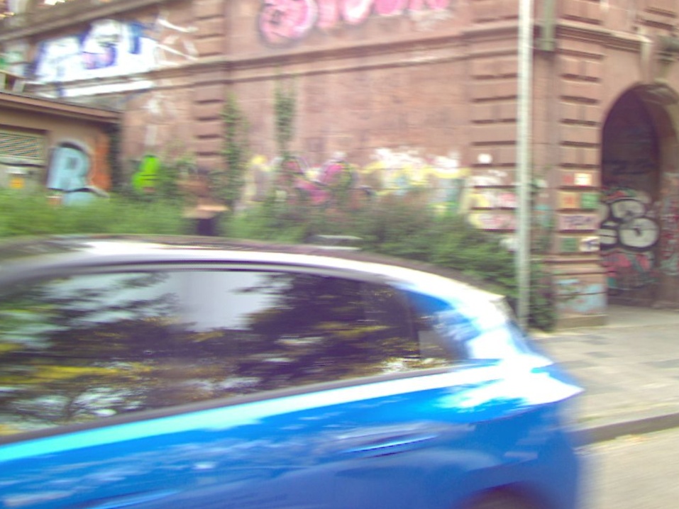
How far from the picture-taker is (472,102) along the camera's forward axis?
34.0 ft

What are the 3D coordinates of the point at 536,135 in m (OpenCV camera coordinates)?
(2.88, -1.68, 10.24)

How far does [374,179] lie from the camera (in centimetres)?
1136

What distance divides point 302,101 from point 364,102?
117 cm

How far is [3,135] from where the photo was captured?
1208 cm

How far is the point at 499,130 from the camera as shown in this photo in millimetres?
10201

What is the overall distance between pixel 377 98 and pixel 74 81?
6809 millimetres

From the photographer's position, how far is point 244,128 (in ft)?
40.7

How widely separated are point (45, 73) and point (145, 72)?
275cm

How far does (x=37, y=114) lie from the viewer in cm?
1245

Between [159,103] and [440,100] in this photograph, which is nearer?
[440,100]

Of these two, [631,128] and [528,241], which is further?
[631,128]

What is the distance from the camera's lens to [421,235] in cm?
989

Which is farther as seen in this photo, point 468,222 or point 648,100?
point 648,100

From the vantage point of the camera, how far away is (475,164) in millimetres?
10443

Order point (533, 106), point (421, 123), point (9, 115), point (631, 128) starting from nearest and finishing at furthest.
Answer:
1. point (533, 106)
2. point (421, 123)
3. point (9, 115)
4. point (631, 128)

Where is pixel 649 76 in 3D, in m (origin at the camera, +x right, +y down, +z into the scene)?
(4.86, -2.69, 11.04)

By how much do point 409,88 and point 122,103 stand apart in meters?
6.08

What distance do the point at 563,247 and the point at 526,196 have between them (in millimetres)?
931

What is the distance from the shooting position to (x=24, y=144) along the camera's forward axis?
12481mm

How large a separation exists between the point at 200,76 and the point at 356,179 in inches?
141

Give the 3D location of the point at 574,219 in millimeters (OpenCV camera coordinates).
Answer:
(3463, -508, 10407)

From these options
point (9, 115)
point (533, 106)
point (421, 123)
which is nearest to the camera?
point (533, 106)
